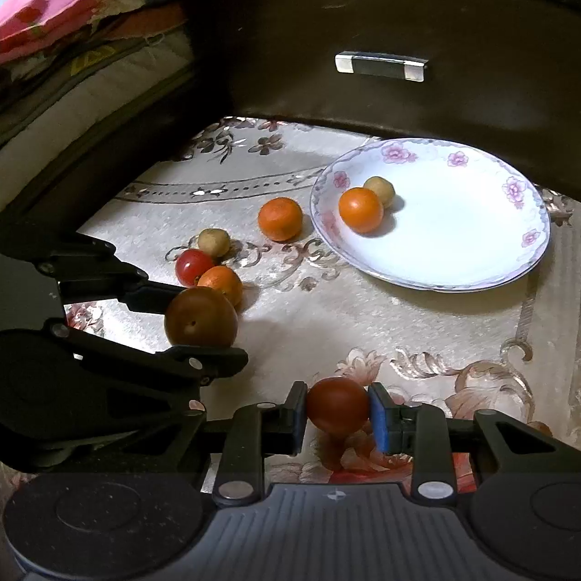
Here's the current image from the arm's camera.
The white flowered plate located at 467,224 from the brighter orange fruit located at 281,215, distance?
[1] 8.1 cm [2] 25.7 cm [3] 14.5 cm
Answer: 3
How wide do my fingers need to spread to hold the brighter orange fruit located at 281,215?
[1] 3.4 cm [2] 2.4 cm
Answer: 1
